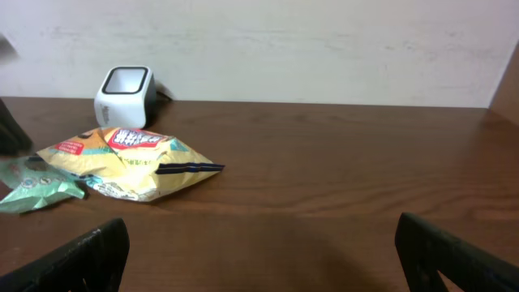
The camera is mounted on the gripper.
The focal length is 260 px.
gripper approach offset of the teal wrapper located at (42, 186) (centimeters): 19.0
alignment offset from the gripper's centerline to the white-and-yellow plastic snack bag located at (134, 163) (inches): left: 6.1, down: 3.4
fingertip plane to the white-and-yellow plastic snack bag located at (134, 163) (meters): 0.216
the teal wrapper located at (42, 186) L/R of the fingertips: left
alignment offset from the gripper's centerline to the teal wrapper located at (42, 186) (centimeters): left: 25.9, down: 10.5
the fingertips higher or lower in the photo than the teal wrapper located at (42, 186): lower
